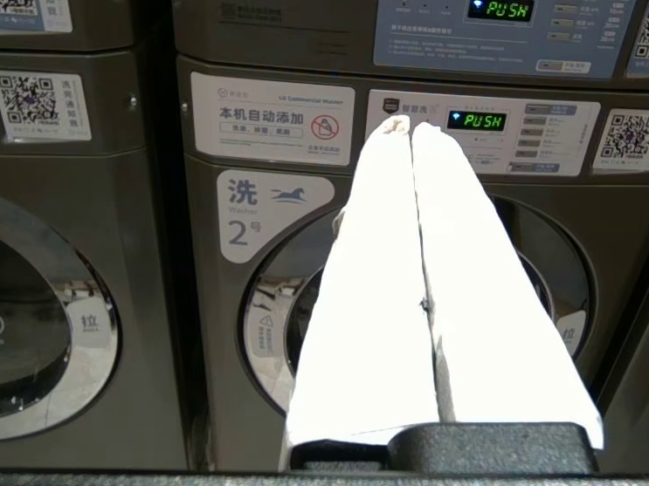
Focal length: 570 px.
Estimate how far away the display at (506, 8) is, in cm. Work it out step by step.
Real size ≈ 6.8 cm
Opposite edges: (469, 6), (532, 11)
Size in the image = √((532 − 469)² + (11 − 6)²) = 63 px
Distance = focal length × real size / size in the image = 570 × 6.8 / 63 = 61.5 cm
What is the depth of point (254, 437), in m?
0.980
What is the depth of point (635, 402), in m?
0.957
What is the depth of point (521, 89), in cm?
64.7
